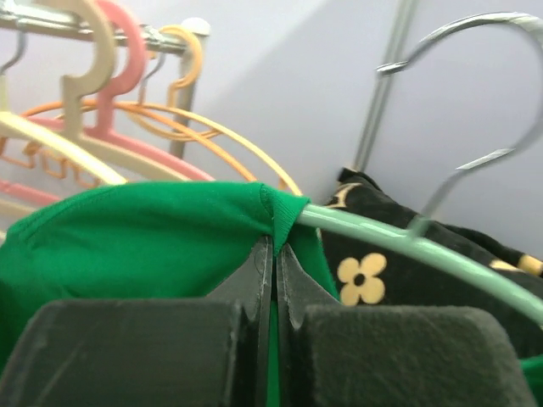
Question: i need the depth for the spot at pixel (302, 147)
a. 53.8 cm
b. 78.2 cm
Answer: b. 78.2 cm

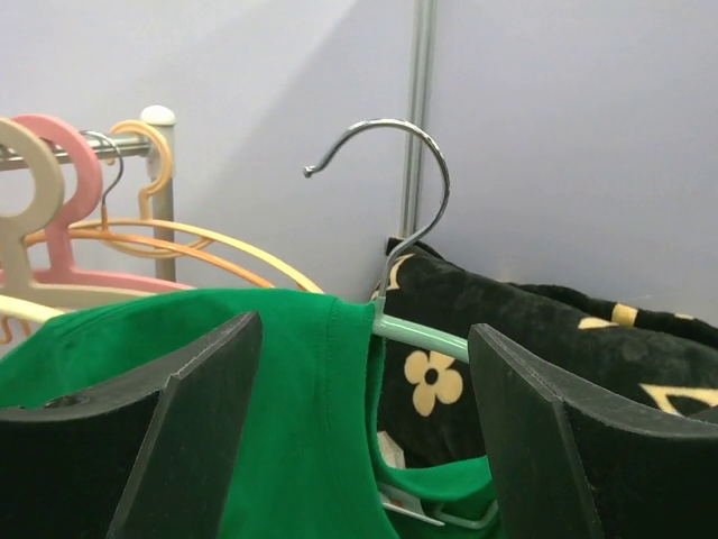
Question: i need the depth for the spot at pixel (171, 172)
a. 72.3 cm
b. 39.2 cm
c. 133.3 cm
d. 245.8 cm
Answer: b. 39.2 cm

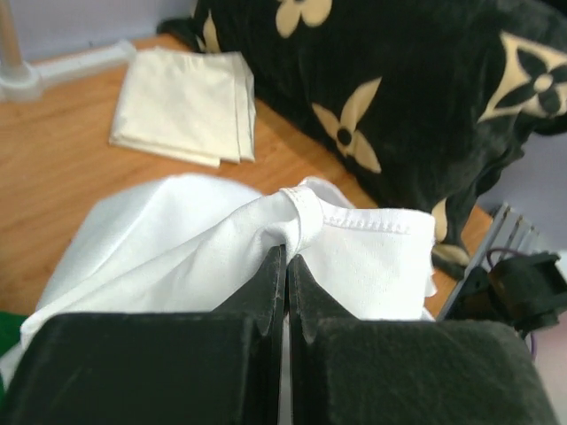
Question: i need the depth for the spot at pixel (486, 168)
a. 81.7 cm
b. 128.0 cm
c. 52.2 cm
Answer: c. 52.2 cm

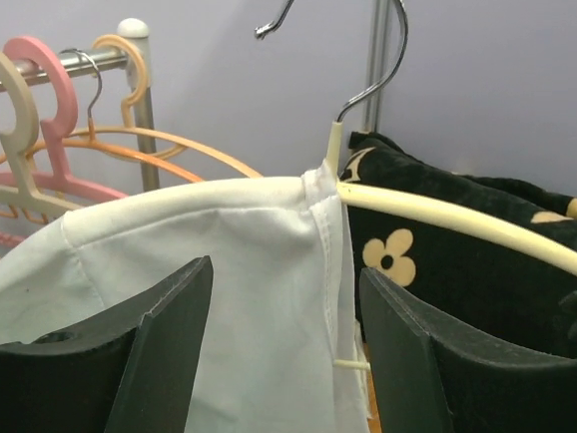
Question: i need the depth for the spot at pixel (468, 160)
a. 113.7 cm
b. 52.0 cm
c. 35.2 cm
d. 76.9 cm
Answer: d. 76.9 cm

